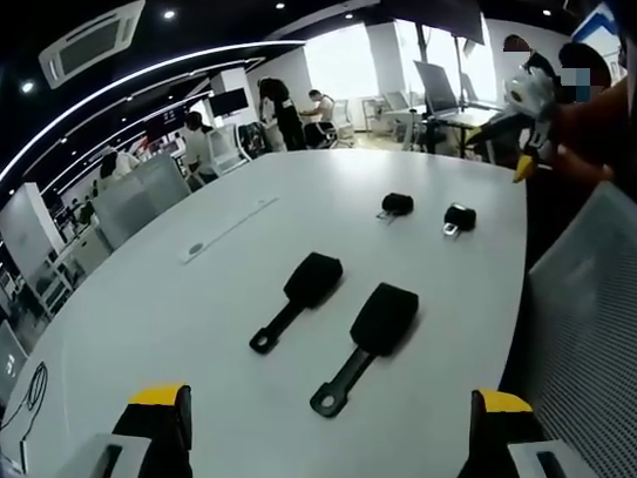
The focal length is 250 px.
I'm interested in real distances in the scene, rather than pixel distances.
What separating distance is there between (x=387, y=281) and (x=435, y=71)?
1.048 m

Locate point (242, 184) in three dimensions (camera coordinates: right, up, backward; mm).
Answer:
(-256, 185, -795)

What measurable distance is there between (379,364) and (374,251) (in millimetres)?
178

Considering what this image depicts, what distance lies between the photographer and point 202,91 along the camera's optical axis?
4559mm

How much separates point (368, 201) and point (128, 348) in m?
0.536

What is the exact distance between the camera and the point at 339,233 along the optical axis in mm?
420

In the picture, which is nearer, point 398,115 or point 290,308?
point 290,308

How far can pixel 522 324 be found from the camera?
0.205 m

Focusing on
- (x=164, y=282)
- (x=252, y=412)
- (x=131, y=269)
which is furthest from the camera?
(x=131, y=269)

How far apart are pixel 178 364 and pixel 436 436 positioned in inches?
12.43

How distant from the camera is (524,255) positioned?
27.6 cm

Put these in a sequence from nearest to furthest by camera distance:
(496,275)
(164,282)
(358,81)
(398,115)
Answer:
(496,275), (164,282), (398,115), (358,81)

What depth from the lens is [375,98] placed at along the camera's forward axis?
3.691 metres

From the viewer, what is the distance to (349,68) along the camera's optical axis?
11.931ft

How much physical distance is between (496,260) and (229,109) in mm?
3655

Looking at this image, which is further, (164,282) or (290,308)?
(164,282)

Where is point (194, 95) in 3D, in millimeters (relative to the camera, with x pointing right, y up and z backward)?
(-2881, 3417, -4542)

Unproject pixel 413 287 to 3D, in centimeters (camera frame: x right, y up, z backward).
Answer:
(11.8, -5.8, -28.8)

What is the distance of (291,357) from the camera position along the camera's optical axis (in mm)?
246

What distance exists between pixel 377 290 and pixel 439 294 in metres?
0.082

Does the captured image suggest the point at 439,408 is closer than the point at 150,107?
Yes

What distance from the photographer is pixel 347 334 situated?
25.7 centimetres

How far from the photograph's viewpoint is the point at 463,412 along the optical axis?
15.0 centimetres
